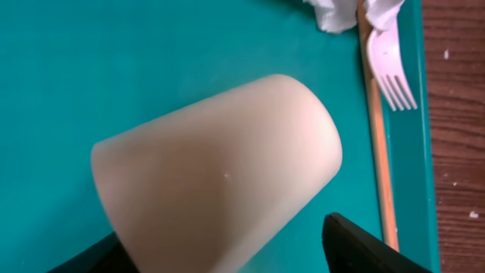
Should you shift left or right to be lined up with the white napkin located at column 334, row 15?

right

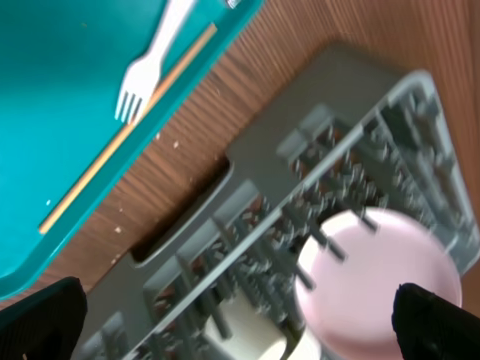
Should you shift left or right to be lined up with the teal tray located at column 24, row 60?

left

